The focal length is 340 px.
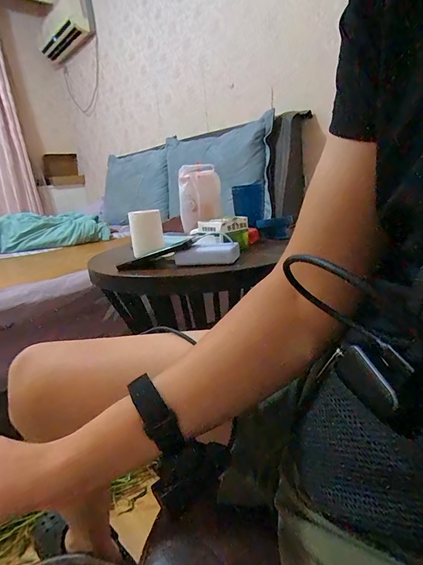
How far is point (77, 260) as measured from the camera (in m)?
1.97

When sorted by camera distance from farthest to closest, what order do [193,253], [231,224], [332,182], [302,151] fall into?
[302,151] → [231,224] → [193,253] → [332,182]

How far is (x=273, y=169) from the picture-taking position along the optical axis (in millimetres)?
1704

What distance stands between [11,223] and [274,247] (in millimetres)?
1688

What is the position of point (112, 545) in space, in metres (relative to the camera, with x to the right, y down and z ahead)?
(-0.177, 0.466, 0.602)

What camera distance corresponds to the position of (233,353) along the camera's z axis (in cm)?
32.6

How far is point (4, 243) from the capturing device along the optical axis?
1888 millimetres

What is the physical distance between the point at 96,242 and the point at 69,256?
0.18 meters

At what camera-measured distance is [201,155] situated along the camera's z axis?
6.669 feet

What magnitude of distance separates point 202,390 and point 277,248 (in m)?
0.59

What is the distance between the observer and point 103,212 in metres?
2.75

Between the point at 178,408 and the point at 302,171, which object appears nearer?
the point at 178,408

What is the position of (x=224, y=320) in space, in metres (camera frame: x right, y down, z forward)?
(0.013, 0.038, 0.340)

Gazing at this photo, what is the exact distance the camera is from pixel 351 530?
236 mm

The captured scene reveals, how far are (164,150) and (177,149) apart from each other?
20.0 centimetres

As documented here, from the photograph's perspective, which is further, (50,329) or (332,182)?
(50,329)

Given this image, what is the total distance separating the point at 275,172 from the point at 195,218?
90.7 centimetres

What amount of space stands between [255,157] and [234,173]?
0.14 m

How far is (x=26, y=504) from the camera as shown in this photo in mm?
262

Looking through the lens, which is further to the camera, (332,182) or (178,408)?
(178,408)

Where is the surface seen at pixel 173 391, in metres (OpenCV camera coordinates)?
(-0.035, 0.101, 0.315)

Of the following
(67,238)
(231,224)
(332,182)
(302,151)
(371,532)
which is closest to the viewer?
(371,532)

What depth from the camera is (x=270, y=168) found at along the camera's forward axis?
1698 millimetres
